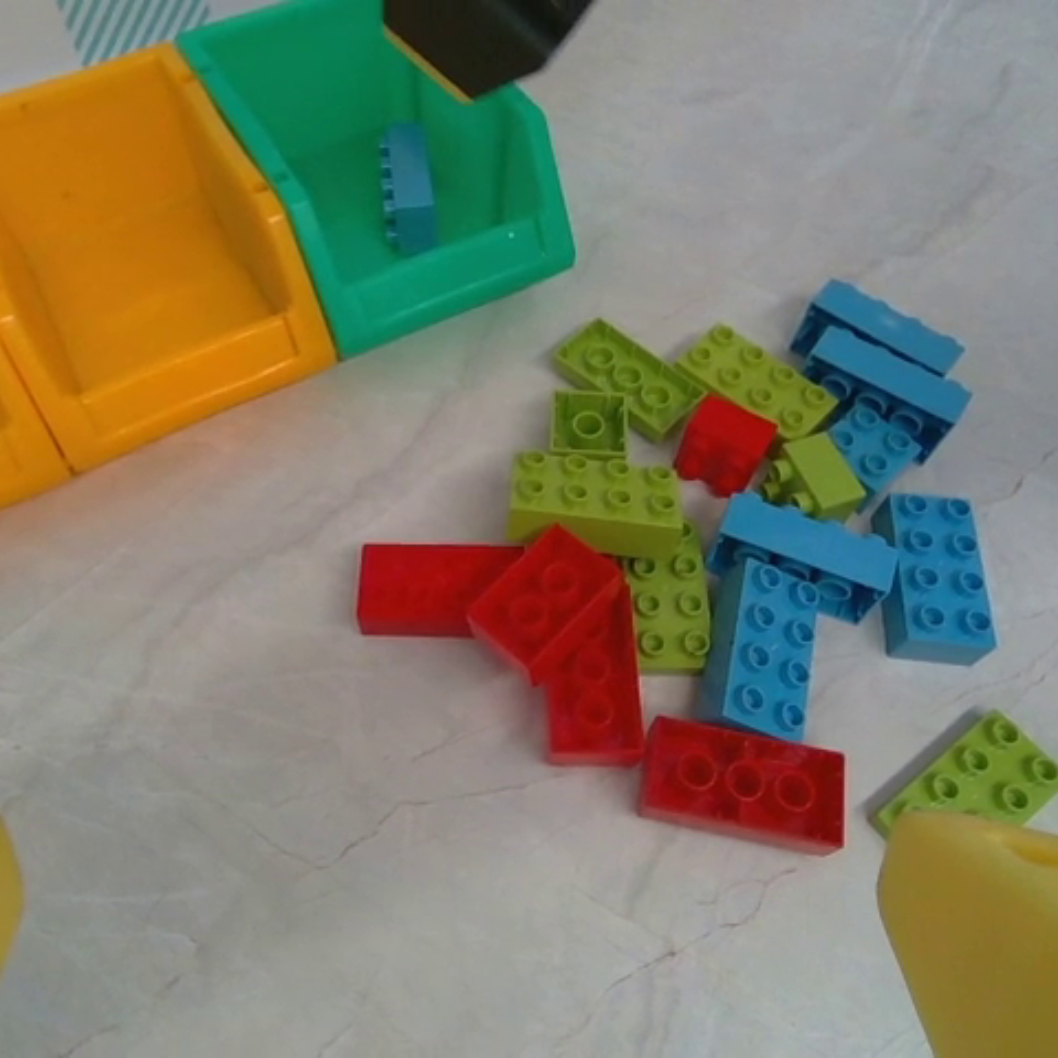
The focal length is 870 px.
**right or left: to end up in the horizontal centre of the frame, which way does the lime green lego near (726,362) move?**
left

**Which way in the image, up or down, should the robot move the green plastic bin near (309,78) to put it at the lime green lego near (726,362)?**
down

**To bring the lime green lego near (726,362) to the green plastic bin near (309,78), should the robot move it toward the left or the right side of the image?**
left

